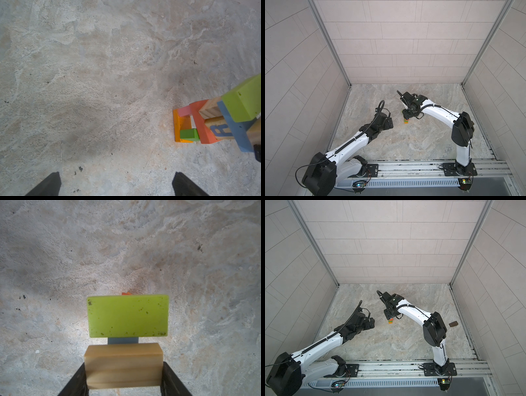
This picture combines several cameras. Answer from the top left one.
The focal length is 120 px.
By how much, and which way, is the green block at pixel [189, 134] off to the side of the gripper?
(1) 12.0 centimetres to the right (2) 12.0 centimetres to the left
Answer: (1) 12.0 centimetres to the right
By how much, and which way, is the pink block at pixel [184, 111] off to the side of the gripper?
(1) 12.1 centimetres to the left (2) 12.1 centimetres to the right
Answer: (2) 12.1 centimetres to the right
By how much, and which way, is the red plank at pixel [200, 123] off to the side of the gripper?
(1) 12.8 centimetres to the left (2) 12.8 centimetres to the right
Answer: (2) 12.8 centimetres to the right
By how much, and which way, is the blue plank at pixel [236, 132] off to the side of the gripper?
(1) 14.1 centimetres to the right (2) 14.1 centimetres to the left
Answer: (1) 14.1 centimetres to the right
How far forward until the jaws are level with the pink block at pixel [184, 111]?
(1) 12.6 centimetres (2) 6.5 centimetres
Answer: (1) 12.6 centimetres
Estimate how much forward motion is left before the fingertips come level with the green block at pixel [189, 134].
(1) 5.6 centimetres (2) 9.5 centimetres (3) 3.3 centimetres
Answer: (2) 9.5 centimetres
